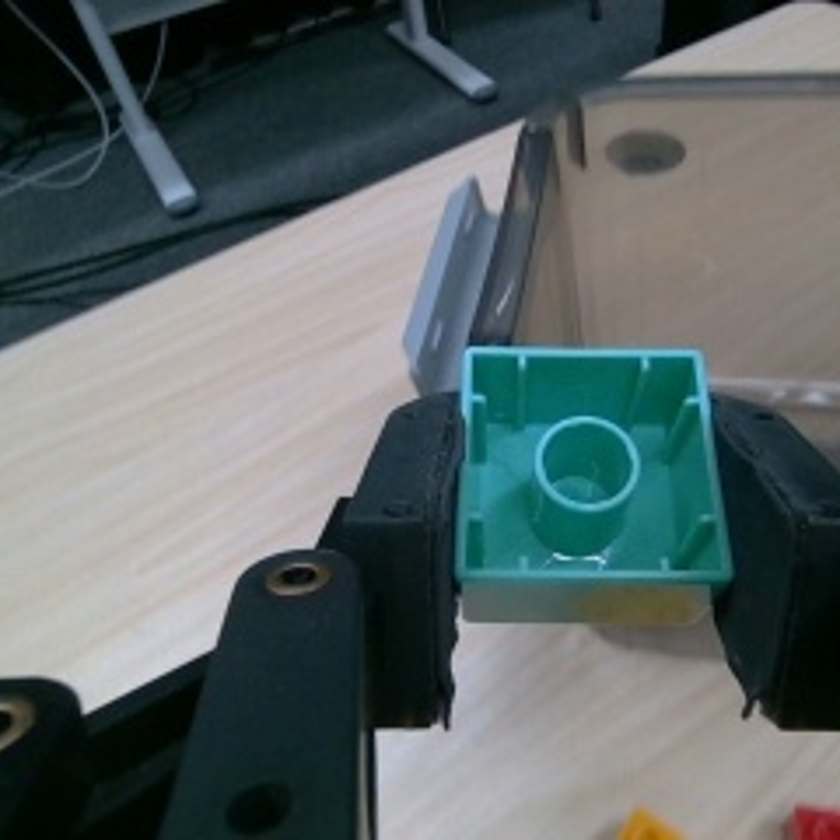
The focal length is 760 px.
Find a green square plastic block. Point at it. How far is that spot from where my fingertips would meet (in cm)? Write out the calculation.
Where the fingertips would meet: pixel (578, 470), depth ≈ 11.4 cm
Green square plastic block: pixel (593, 540), depth ≈ 9.9 cm
Forward = object depth − fingertip depth = 9.9 − 11.4 = -1.5 cm
Right of the fingertips ≈ 0.1 cm
Down from the fingertips ≈ 0.8 cm
Straight-line distance = √(forward² + right² + down²) = √((-1.5)² + 0.1² + 0.8²) = 1.7 cm
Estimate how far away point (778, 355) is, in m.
0.317
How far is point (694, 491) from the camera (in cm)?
9.7
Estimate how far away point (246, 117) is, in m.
1.859
